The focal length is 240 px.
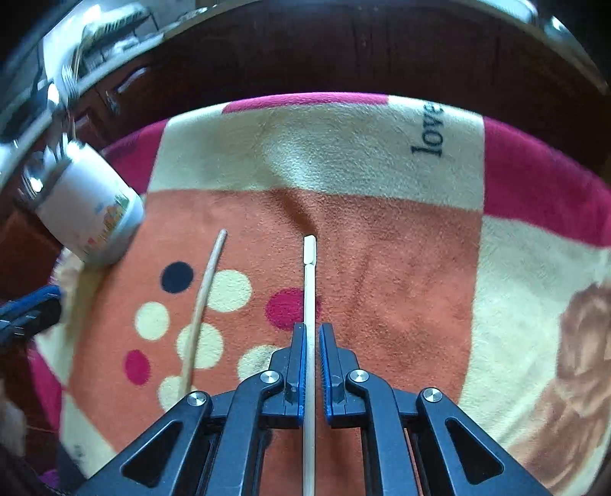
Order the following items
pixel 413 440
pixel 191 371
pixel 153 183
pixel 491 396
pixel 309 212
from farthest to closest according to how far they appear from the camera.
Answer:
pixel 153 183 → pixel 309 212 → pixel 191 371 → pixel 491 396 → pixel 413 440

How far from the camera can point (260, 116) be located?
0.179 m

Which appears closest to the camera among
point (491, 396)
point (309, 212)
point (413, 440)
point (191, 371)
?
point (413, 440)

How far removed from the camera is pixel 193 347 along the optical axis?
138mm

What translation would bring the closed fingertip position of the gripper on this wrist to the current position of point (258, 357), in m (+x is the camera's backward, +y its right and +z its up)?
(-0.001, -0.030, -0.015)

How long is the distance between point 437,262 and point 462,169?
7.8 centimetres

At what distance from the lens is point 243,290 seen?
0.152 meters

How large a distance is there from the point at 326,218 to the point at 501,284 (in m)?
0.134

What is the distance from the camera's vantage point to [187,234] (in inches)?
7.33

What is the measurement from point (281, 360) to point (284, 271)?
0.230 ft

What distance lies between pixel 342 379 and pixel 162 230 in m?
0.209

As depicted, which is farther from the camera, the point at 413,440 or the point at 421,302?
the point at 421,302

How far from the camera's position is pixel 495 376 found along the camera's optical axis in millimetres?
98

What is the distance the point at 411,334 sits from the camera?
0.123 m

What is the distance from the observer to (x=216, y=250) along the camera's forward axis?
168 mm

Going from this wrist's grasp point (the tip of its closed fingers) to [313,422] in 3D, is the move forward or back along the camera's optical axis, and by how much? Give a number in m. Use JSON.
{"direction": "back", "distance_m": 0.024}

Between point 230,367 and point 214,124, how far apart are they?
8.79 inches

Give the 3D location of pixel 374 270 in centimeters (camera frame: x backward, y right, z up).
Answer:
(-14.3, 4.1, 0.0)

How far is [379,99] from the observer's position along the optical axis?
5.92 inches

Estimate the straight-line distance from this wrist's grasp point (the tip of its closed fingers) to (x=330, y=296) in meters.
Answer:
0.027

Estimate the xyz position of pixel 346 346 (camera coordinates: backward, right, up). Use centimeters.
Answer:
(-12.6, 2.1, -4.2)

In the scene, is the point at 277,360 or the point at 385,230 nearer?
the point at 277,360

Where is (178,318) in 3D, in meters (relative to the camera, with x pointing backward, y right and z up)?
(-0.151, -0.095, -0.035)

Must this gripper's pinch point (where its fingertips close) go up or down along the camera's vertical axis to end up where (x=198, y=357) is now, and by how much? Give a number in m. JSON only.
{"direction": "down", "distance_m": 0.020}

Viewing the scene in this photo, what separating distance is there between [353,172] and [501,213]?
0.121 metres

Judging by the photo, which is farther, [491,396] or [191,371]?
[191,371]

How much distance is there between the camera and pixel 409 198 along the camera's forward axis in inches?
5.90
